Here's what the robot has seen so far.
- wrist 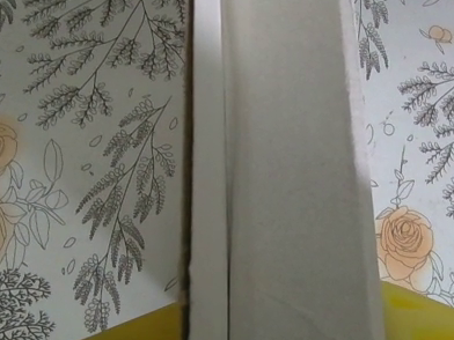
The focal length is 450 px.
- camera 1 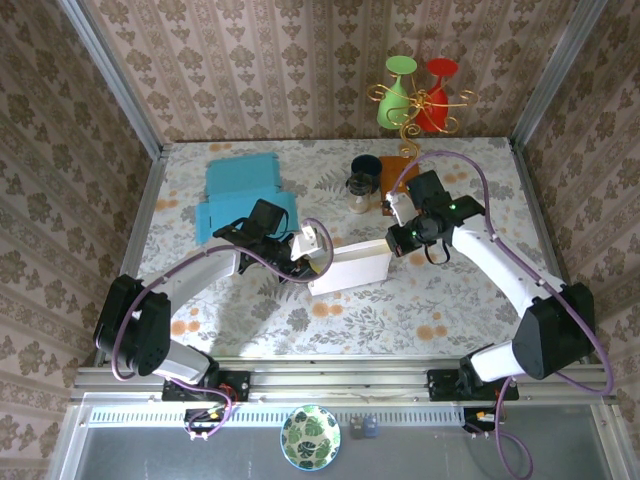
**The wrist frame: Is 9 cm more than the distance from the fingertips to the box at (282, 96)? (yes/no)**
Yes.

